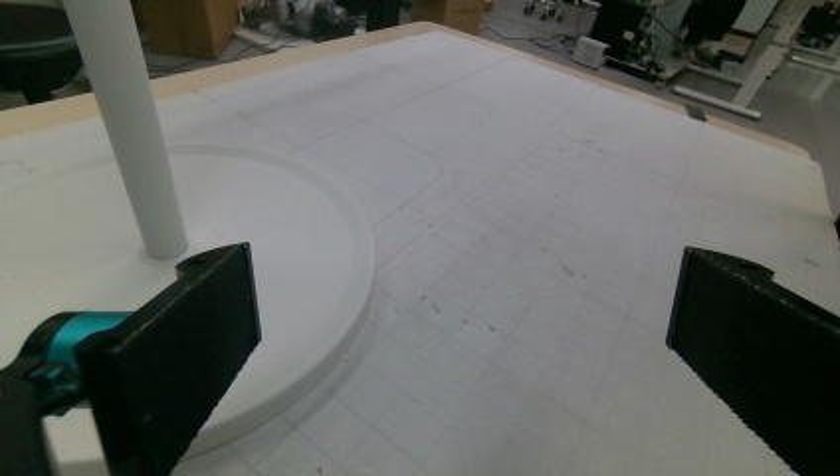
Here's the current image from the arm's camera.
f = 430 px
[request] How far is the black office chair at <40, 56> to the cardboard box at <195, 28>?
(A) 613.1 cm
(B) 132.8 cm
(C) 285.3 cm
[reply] (B) 132.8 cm
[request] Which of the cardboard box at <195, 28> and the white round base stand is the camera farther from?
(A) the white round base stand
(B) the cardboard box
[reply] (B) the cardboard box
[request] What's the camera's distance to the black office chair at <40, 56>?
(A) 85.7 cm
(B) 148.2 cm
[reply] (A) 85.7 cm
